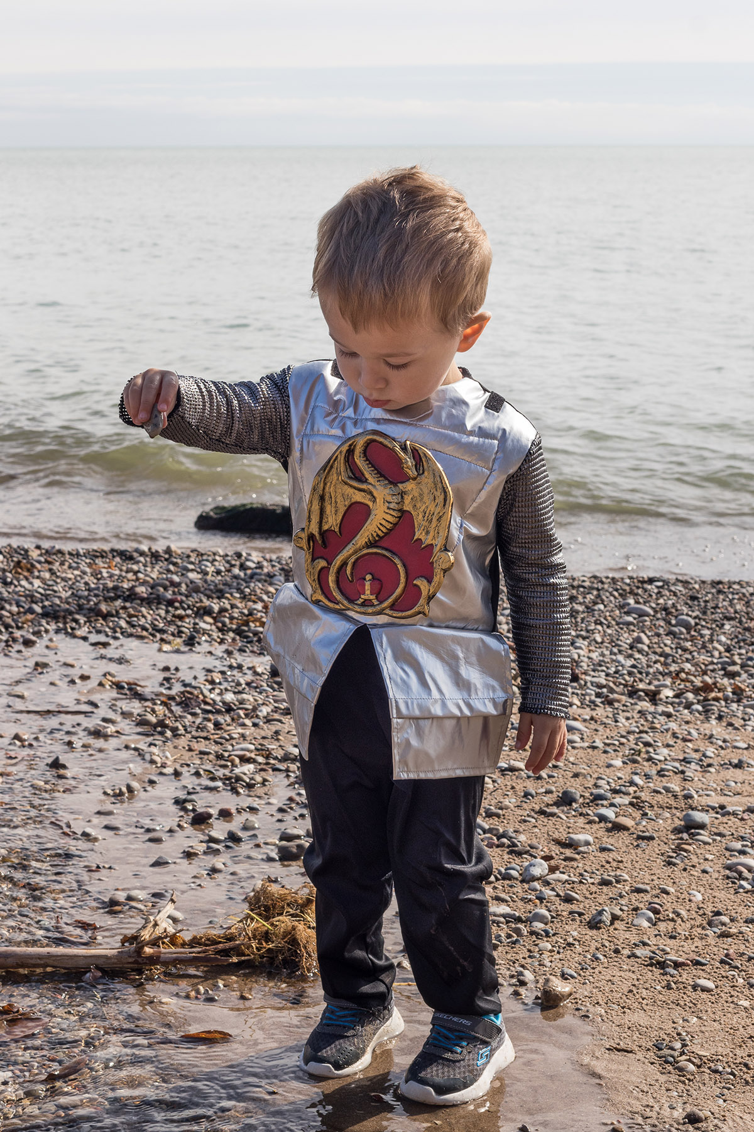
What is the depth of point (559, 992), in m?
3.068
